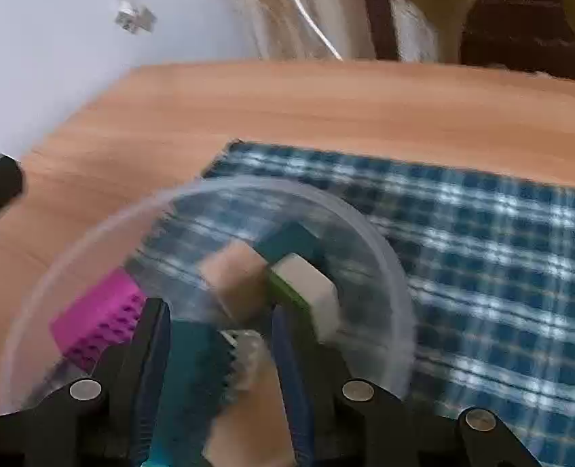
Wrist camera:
Is point [429, 360] in excess of 10 cm from the lens? (Y/N) Y.
From the camera, how far is point [24, 149]? 50.5 cm.
Distance to point [366, 235] exceeds distance to point [249, 343] by how much? 3.0 cm.
Could you estimate how far point [407, 95] is from the camera? 35.6 cm.
How far does point [372, 256] sit from point [24, 149]? 53.3 cm.
Depth check: which is nearer the camera, point [149, 282] or point [372, 256]? Point [372, 256].
Based on this photo, what's the distance between point [407, 95] and point [249, 343]? 27.8 cm.
